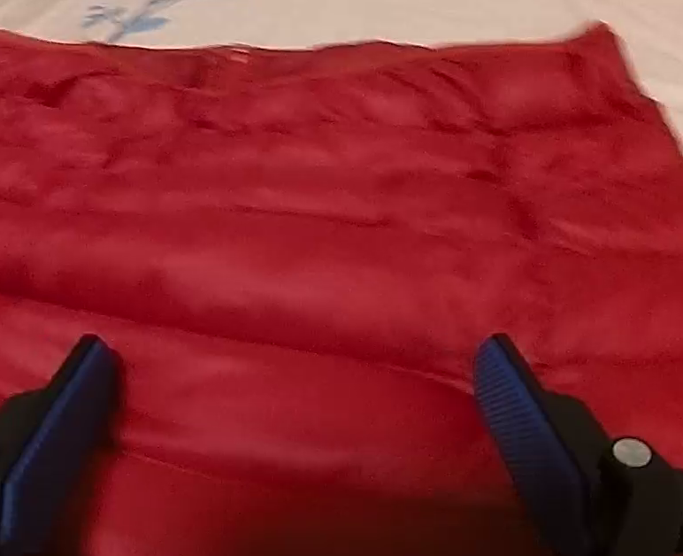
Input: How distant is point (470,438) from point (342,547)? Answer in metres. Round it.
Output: roughly 0.03m
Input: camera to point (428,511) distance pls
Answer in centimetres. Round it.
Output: Point (428,511) sits about 10cm away.
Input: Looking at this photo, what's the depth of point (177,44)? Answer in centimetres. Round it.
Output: About 36cm from the camera.
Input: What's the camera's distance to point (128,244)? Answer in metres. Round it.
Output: Depth: 0.13m.
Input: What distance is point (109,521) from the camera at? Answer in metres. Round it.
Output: Maybe 0.09m.
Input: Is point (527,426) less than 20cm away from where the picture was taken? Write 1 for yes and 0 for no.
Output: 1
